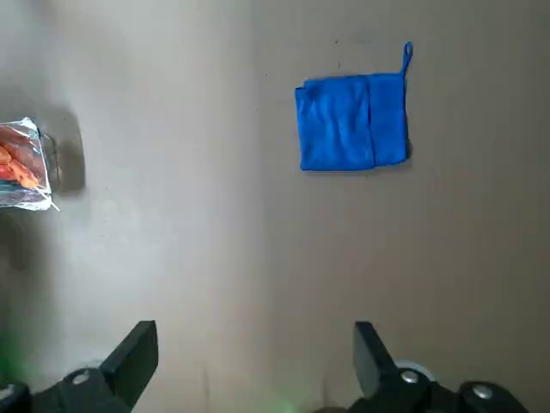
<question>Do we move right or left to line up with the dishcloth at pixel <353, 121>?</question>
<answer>right</answer>
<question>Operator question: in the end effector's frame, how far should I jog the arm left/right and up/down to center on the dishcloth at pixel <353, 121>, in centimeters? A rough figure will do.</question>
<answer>13 to the right / 15 up</answer>
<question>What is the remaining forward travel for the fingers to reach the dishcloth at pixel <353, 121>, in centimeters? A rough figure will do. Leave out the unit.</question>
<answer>40</answer>
